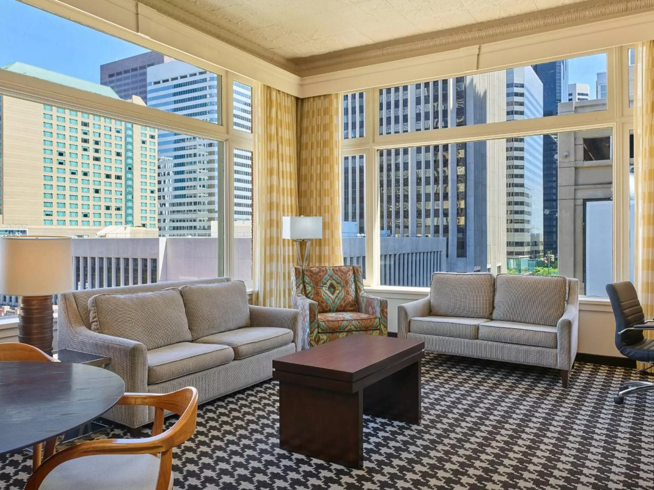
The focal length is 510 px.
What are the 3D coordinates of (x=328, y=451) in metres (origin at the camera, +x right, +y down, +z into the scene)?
(0.01, 1.17, 2.88)

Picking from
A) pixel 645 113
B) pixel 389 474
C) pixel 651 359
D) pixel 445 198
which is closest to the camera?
pixel 389 474

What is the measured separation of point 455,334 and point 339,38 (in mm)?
3456

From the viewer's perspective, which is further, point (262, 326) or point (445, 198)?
point (445, 198)

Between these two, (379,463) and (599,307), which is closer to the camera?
(379,463)

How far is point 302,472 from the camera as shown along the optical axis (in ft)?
8.97

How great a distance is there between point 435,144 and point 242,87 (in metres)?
2.39

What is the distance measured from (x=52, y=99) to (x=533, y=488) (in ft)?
13.9

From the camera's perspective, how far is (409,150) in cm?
624

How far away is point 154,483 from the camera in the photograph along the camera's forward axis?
1.67m

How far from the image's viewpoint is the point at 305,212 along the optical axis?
6.62 meters

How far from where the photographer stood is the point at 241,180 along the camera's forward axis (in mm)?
5974

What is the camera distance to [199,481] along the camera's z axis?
2.62m

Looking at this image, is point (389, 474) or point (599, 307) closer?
point (389, 474)

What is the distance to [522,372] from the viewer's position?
472cm

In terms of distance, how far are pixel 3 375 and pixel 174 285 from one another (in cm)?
253

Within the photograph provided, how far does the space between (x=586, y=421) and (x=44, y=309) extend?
3.63 metres

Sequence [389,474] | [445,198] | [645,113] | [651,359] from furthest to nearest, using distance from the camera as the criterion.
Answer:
[445,198]
[645,113]
[651,359]
[389,474]

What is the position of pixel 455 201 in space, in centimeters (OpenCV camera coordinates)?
(153, -52, 601)

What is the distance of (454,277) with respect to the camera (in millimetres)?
5347

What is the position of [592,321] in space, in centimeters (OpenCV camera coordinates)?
(263, 76, 498)

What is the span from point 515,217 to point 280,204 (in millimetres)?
2748

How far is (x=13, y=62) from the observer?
380 centimetres
